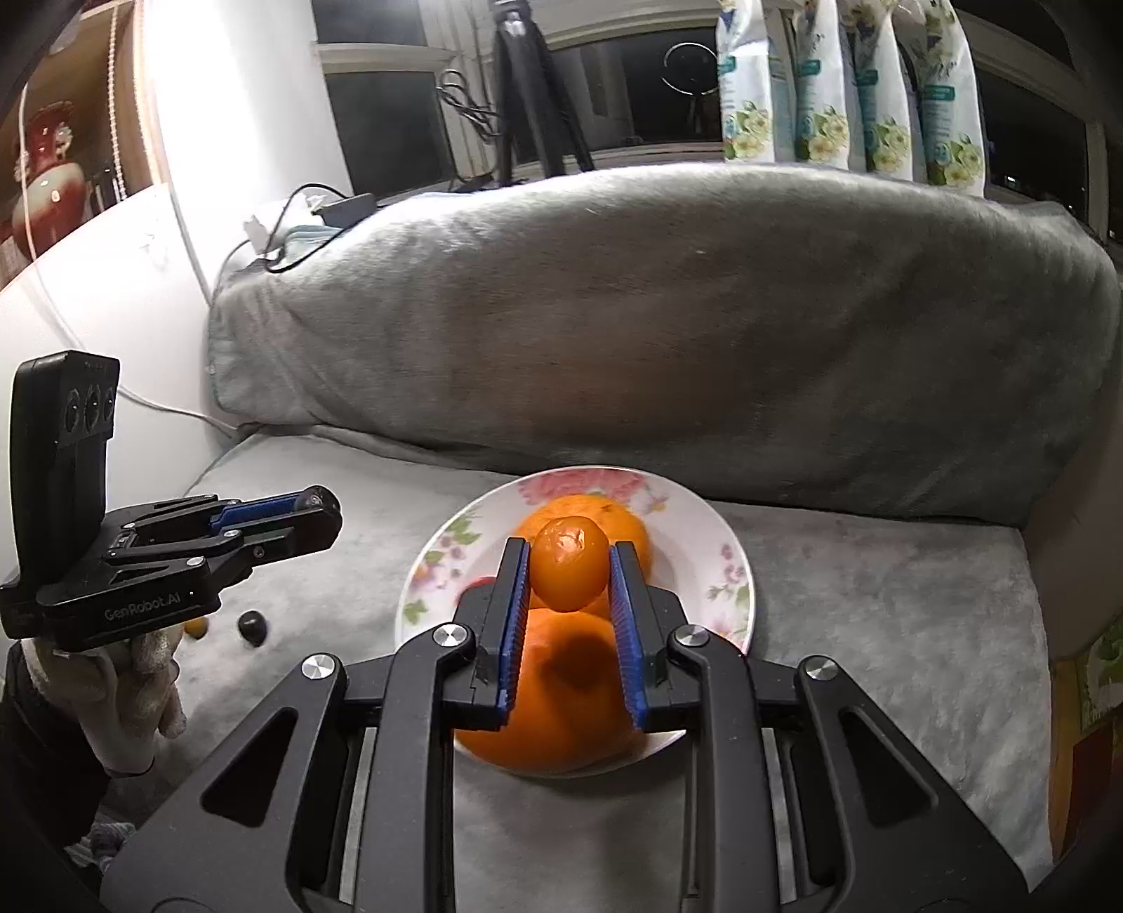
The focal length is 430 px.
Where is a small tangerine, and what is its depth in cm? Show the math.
Pixel: (567, 562)
Endpoints: (569, 516), (569, 612)
Apparent size = 612 - 516 = 96 px
Actual size: about 2.7 cm
Distance from the camera = focal length * actual size / apparent size = 430 * 2.7 / 96 = 12.1 cm
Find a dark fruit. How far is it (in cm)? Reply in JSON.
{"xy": [253, 627], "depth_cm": 22.3}
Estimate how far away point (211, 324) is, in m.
0.40
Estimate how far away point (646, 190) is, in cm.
17.6
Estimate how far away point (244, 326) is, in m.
0.39
